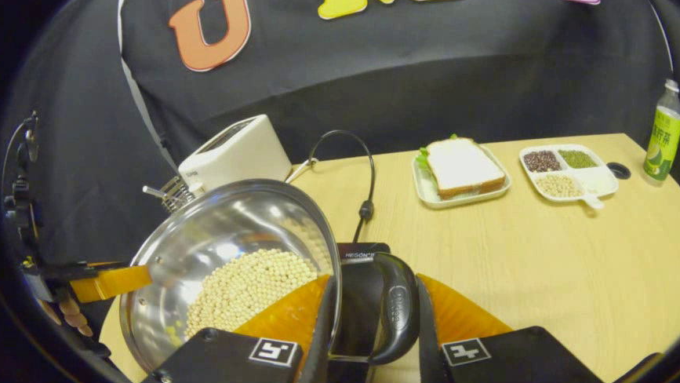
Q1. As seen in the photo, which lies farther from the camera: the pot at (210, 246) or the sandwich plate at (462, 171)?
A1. The sandwich plate

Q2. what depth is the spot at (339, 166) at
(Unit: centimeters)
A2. 55.8 centimeters

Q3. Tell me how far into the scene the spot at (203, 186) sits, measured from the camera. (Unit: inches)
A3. 15.6 inches

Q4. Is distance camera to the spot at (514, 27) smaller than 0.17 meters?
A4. Nope

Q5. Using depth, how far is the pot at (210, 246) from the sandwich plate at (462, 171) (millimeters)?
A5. 374 millimeters

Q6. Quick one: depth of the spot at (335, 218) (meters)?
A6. 0.411 meters

